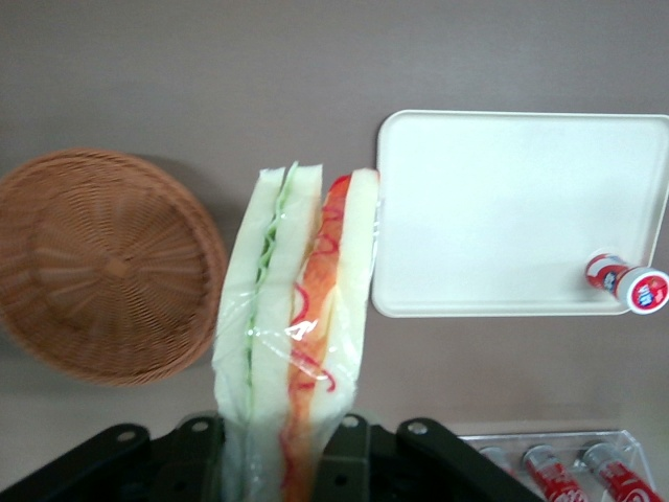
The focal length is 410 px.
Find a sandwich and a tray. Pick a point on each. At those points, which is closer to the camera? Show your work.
Sandwich: at (298, 314), depth ≈ 13.4 cm
Tray: at (512, 209), depth ≈ 52.7 cm
Compare the depths: 13.4 < 52.7
Closer to the camera: sandwich
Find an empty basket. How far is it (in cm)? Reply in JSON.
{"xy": [99, 267], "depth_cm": 52.2}
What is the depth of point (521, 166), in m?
0.512
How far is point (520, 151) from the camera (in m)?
0.507
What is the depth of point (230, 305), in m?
0.141
